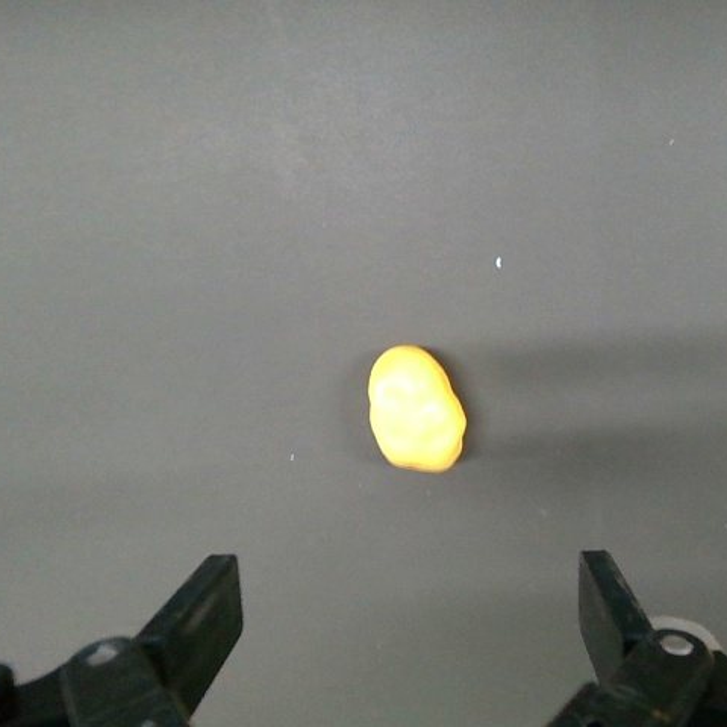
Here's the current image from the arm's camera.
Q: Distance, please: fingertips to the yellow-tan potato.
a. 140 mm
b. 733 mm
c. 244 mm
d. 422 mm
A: c
